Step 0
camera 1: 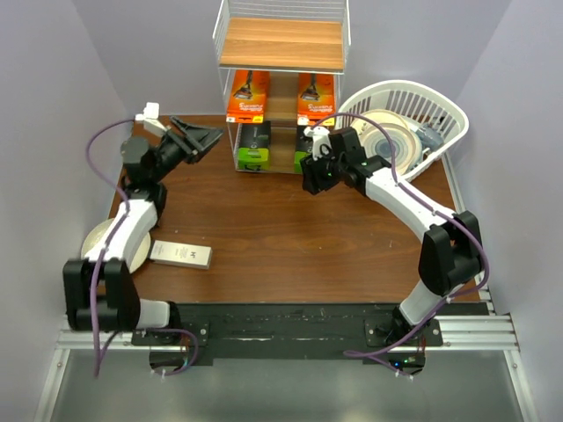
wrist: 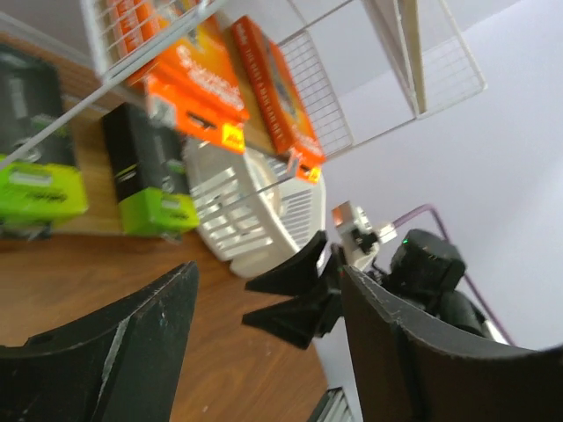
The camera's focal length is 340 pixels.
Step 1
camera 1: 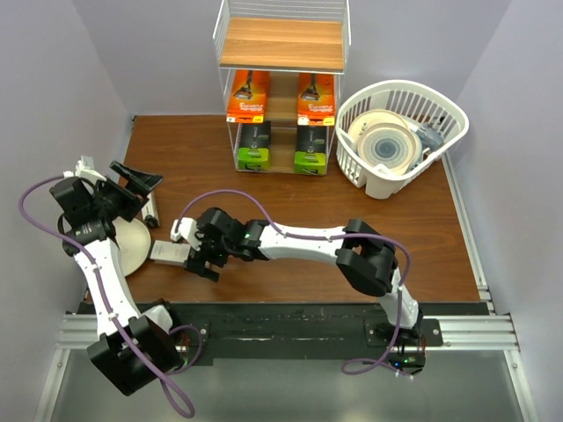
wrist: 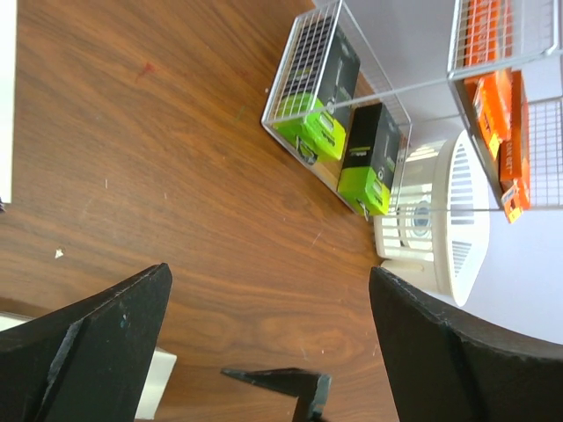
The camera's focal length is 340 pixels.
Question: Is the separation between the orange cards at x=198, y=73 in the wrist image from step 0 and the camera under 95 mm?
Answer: No

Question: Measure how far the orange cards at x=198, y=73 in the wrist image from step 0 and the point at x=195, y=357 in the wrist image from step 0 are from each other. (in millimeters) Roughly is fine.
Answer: 419 mm

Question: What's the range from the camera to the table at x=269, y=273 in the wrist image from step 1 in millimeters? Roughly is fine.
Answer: 478 mm

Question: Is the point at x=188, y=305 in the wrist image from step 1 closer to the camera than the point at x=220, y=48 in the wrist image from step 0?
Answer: No

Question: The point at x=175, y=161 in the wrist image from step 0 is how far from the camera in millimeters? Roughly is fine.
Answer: 524 mm

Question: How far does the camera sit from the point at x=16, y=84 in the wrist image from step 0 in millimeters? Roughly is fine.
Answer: 337 mm

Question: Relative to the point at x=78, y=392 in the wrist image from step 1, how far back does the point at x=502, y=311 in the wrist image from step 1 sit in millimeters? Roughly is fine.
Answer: 776 mm

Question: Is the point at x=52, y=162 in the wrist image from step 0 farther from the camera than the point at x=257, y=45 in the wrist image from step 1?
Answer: No

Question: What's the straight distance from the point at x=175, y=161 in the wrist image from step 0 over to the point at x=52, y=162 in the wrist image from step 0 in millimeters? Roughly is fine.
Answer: 196 mm

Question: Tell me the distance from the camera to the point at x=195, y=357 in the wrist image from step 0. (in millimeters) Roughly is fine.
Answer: 506 mm

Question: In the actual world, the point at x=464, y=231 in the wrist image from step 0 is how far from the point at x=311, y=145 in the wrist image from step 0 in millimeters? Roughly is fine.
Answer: 555 mm

